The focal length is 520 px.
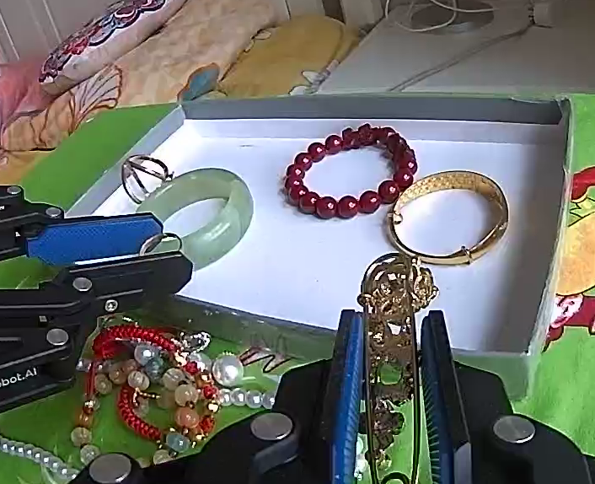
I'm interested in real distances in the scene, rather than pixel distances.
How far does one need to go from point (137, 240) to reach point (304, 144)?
160 millimetres

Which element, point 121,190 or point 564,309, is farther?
point 121,190

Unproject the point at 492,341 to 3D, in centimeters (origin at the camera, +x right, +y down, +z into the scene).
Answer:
(7.6, 4.0, 19.3)

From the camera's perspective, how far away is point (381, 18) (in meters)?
0.977

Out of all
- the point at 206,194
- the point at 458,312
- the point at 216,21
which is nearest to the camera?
the point at 458,312

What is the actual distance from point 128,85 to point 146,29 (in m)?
0.173

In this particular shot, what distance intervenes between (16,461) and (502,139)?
0.322 m

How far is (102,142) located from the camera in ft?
1.554

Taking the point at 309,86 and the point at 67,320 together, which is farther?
the point at 309,86

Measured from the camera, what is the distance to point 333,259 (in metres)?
0.258

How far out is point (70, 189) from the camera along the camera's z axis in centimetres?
42.4

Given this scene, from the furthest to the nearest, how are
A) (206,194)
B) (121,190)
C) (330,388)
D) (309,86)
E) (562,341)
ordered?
(309,86)
(121,190)
(206,194)
(562,341)
(330,388)

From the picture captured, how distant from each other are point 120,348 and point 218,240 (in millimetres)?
78

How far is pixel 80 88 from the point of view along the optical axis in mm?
930

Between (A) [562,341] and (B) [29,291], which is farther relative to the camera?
(A) [562,341]

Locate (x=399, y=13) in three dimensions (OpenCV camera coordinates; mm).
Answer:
(185, -440, 917)

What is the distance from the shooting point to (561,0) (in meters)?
0.718

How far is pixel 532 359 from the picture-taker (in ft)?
0.507

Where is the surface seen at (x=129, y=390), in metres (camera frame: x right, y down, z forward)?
(-0.079, 0.069, 0.226)

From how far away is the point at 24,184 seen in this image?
470 millimetres

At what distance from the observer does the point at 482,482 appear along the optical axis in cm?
6.6

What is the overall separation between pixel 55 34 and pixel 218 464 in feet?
5.651

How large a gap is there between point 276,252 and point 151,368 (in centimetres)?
9.3
